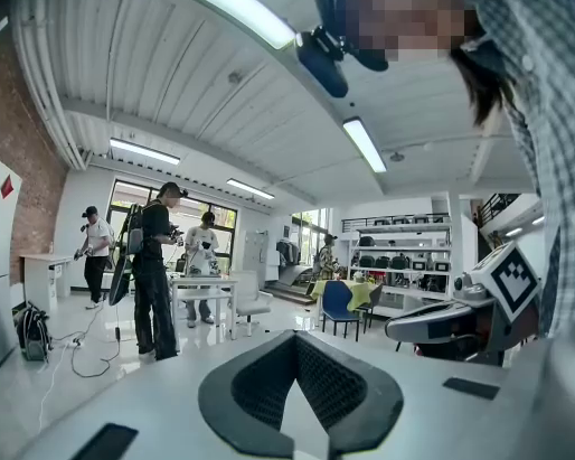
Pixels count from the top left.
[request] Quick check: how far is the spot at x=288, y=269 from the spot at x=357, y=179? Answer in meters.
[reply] ~3.455 meters
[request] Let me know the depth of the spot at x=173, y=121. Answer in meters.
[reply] Maybe 2.055 meters.
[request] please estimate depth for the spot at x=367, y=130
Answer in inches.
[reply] Somewhere near 66.7 inches.
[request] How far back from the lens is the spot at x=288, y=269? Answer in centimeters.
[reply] That's 546.5 centimeters.
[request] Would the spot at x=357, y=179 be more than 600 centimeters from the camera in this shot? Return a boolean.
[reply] false
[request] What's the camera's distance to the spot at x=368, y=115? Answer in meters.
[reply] 1.834 meters from the camera.
